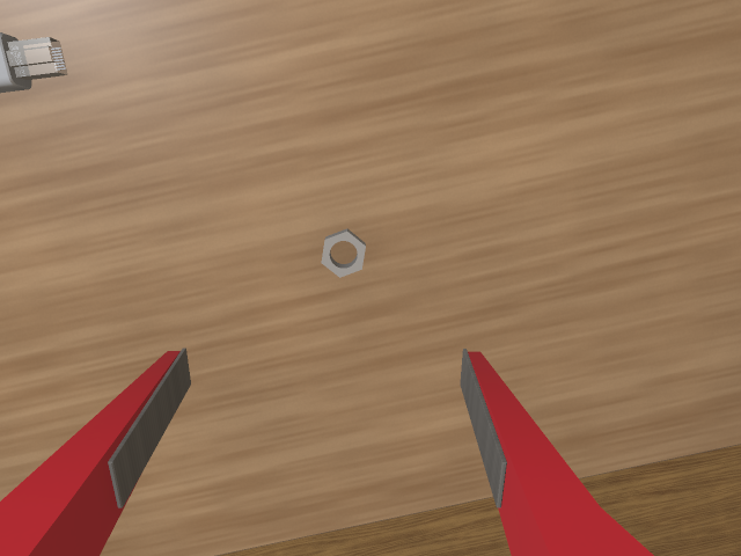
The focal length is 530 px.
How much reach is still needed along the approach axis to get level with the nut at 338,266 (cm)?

It's 7.8 centimeters.

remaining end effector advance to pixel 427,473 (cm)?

Still 7.1 centimeters.

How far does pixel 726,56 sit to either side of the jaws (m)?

Something like 0.147 meters right.

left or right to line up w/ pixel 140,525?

Should be left.

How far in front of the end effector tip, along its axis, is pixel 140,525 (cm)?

Pixel 140,525: 6.4 centimeters.

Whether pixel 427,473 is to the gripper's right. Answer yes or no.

Yes.

